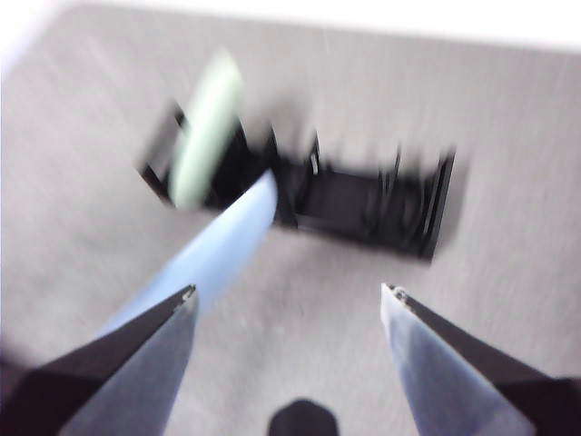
**Please compare the spot at pixel (97, 132) and the spot at pixel (172, 227) and say which is nearer to the camera.**
spot at pixel (172, 227)

**From this vantage point, how far off is the spot at pixel (282, 408)? Measure in cm. Just the number.**
46.1

**Compare the spot at pixel (548, 182) with the spot at pixel (146, 338): which one is closer to the camera?**
spot at pixel (146, 338)

**I want to know how far the spot at pixel (59, 270) is from the camera. Measure in cm. Just the number.**
59.4

